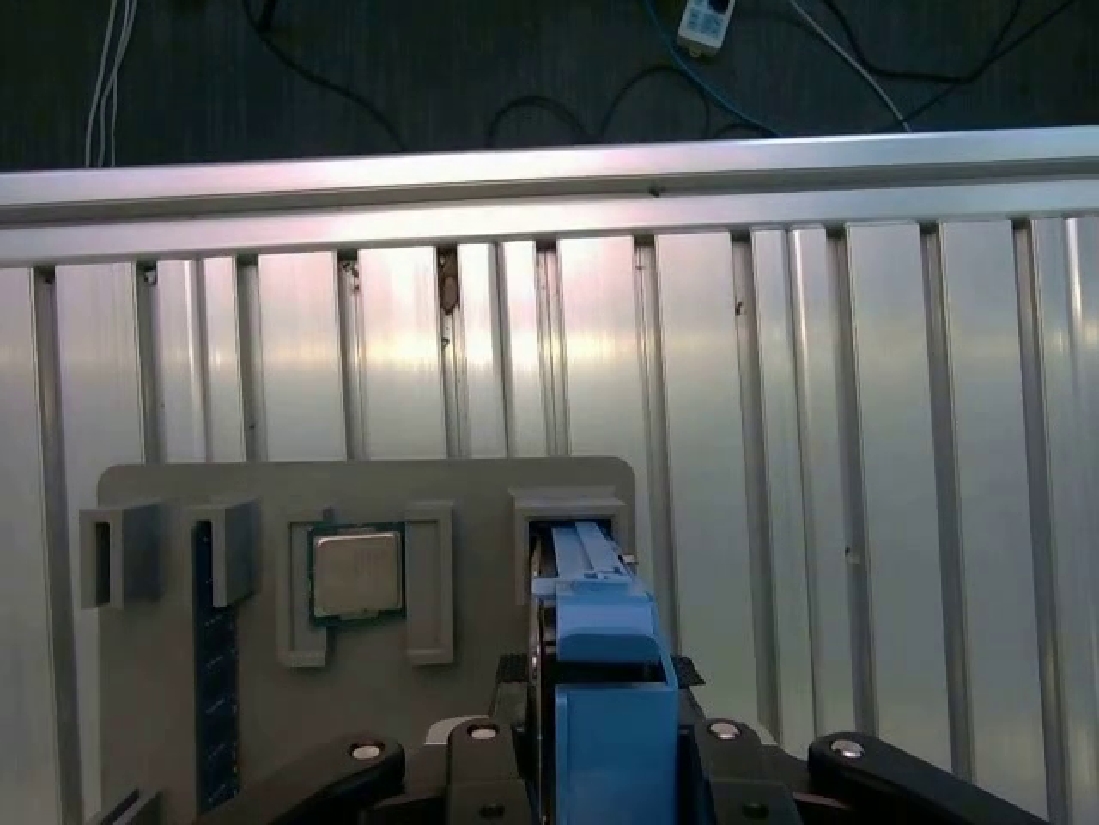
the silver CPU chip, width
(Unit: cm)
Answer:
3.2 cm
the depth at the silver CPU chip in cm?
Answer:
25.0 cm
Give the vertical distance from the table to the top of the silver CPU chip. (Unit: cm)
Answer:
2.1 cm
